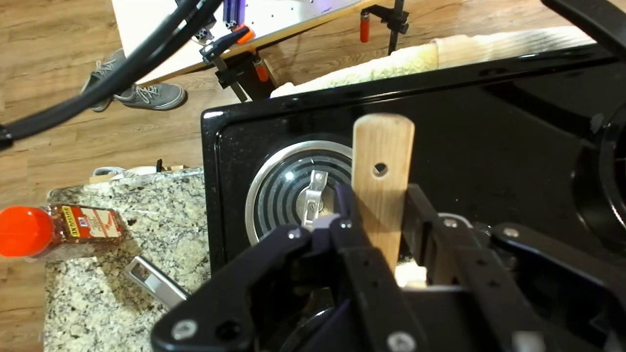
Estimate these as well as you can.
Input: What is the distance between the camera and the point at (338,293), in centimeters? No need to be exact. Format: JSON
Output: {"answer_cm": 10}
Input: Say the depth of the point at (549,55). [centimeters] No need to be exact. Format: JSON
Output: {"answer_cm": 44}
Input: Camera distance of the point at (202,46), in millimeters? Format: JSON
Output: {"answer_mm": 670}
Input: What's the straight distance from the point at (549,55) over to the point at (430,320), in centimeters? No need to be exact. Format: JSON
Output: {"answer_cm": 48}
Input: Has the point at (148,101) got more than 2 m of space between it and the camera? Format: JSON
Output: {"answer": false}
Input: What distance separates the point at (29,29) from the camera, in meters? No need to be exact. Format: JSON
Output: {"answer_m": 1.53}
